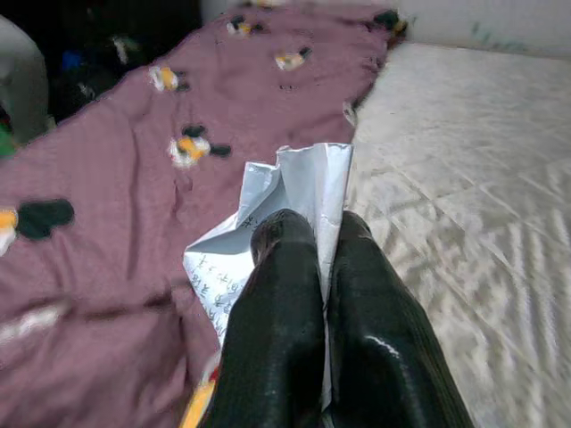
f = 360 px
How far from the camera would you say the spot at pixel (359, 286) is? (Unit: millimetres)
64 millimetres.
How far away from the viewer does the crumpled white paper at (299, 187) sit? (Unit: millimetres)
103 millimetres.
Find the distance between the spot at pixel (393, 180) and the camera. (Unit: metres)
0.641 metres.
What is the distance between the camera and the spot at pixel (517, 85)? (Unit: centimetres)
90.6 centimetres.
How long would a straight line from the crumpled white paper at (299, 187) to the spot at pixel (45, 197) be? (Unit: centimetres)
63.2 centimetres.
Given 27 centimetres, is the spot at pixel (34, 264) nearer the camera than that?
No.
